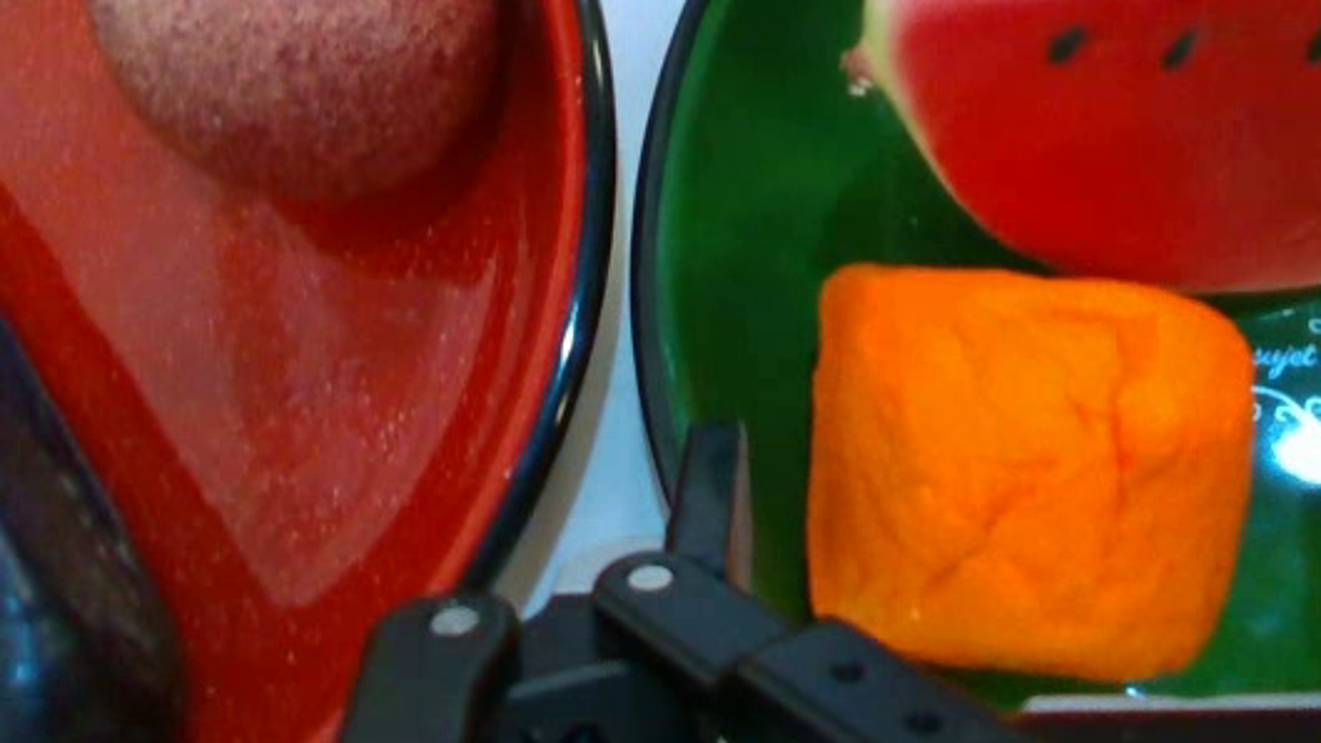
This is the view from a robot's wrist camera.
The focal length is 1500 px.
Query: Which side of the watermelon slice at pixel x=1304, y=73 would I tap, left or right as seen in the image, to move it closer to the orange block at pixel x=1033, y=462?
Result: right
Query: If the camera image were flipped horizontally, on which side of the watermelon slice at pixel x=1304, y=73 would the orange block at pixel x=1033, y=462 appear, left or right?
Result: right
